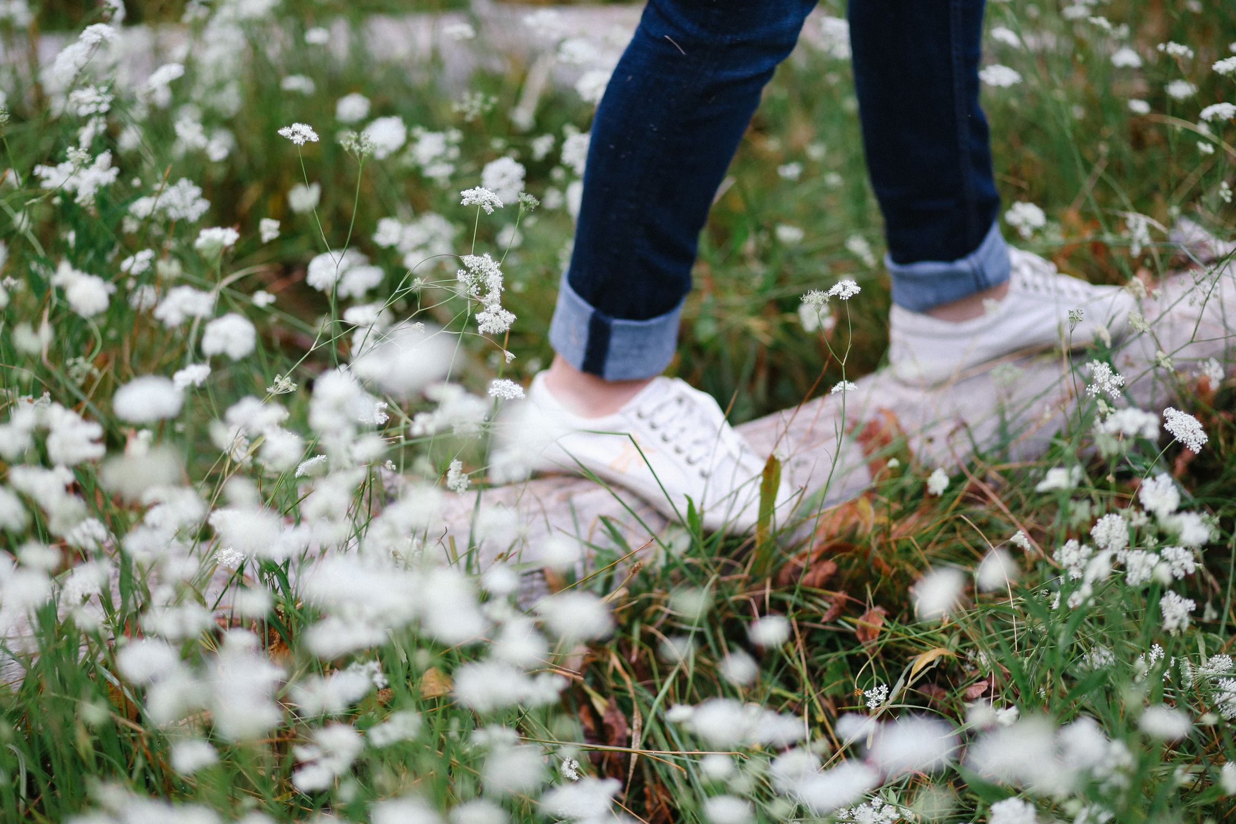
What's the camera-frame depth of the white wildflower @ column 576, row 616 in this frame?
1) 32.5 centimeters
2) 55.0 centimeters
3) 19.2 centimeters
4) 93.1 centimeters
2)
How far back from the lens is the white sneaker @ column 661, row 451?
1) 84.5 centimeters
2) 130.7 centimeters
1)
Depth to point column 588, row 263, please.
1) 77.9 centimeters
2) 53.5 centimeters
1)
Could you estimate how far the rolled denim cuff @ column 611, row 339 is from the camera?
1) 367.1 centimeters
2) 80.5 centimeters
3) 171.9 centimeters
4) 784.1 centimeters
2)
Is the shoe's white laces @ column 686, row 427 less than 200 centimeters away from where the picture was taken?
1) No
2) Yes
2)
